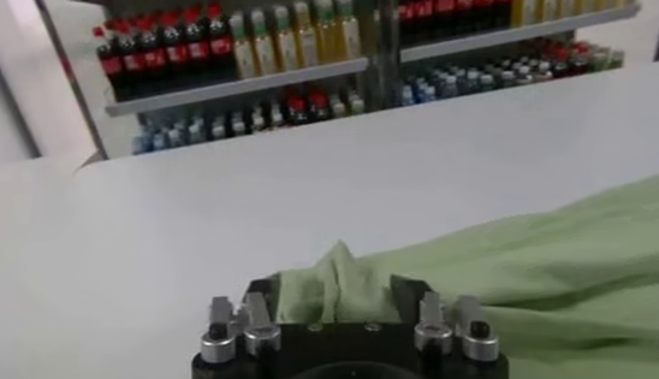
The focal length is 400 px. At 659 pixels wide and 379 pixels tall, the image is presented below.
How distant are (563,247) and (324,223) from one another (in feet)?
0.626

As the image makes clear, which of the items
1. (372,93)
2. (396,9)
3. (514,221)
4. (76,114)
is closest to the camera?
(514,221)

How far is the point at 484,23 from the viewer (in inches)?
55.45

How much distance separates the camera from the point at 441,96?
1481 millimetres

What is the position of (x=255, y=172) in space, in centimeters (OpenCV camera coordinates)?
(-9.1, -2.0, 48.1)

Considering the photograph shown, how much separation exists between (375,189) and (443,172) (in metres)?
0.075

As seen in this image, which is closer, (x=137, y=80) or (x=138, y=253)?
(x=138, y=253)

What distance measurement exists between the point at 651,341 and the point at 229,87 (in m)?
1.265

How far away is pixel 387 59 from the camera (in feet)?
4.134

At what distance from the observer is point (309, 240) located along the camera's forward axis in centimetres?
35.3

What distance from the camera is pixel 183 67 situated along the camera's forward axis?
4.246 ft

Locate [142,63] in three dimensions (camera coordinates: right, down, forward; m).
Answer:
(-0.610, -0.411, 1.261)

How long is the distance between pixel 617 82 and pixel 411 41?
89.3cm

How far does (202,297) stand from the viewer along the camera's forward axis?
11.94 inches

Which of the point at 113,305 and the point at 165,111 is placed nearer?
the point at 113,305

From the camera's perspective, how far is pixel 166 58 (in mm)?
1271

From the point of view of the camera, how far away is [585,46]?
1.517 meters

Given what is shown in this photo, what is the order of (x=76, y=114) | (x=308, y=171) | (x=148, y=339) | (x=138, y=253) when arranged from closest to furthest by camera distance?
(x=148, y=339) → (x=138, y=253) → (x=308, y=171) → (x=76, y=114)

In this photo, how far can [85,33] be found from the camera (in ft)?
4.088

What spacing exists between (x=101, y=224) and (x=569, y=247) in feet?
1.428

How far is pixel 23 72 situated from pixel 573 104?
2233mm

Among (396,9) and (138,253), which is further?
(396,9)

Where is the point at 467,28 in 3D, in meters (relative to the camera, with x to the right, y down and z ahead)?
(0.479, -0.562, 1.405)
